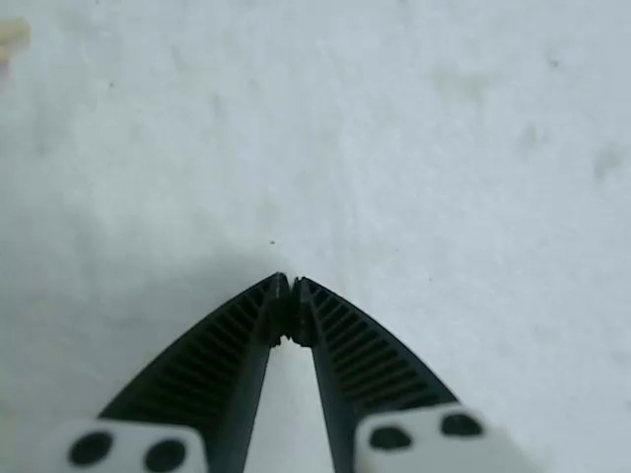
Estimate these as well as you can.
Prompt: what is distance of the spot at (185,79) to the camera
(A) 8 cm
(B) 13 cm
Response: B

Prompt: Tell me the distance from the viewpoint to the spot at (583,150).
(A) 9 cm
(B) 15 cm
Response: B

Prompt: Please report the distance between the lens and the spot at (143,104).
(A) 25 cm
(B) 6 cm
(C) 13 cm
Response: C

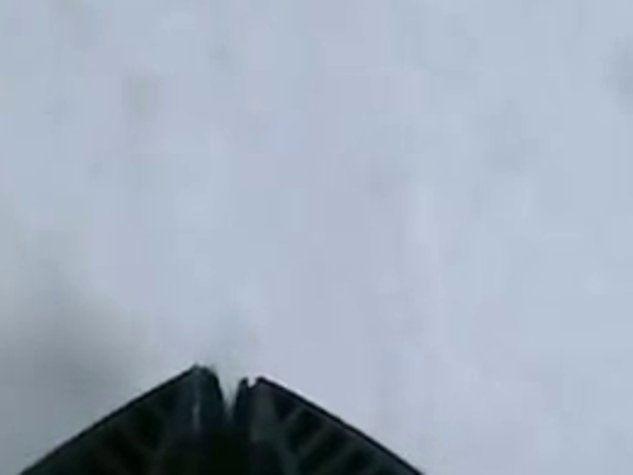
Prompt: what is distance of the spot at (378,76) to the camera
(A) 15 cm
(B) 24 cm
Response: A

Prompt: Tell me the distance from the viewpoint to the spot at (220,179).
(A) 2 cm
(B) 14 cm
(C) 7 cm
(D) 3 cm
Response: B

Prompt: Please report the distance between the lens and the spot at (210,347).
(A) 9 cm
(B) 6 cm
(C) 21 cm
(D) 14 cm
Response: D

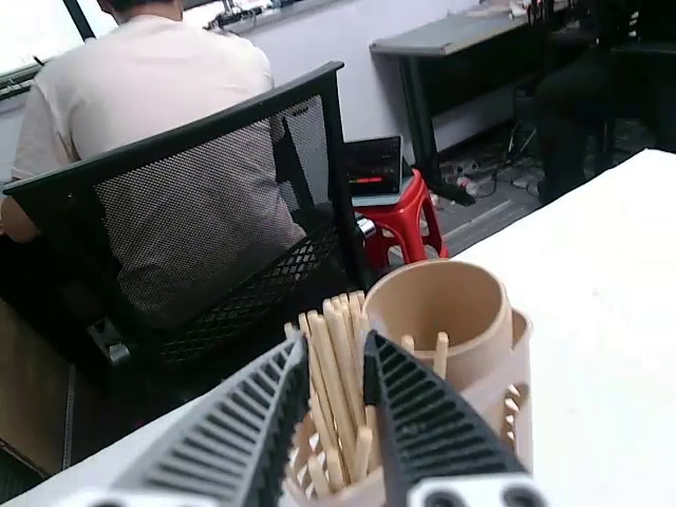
Prompt: what is distance of the spot at (562,372) to the camera
(A) 22 cm
(B) 39 cm
Response: B

Prompt: Tell me the distance from the viewpoint to the spot at (649,250).
(A) 28 cm
(B) 48 cm
(C) 82 cm
(D) 140 cm
Response: B

Prompt: Please report the distance between the lens and the spot at (335,240).
(A) 84 cm
(B) 392 cm
(C) 181 cm
(D) 845 cm
Response: A

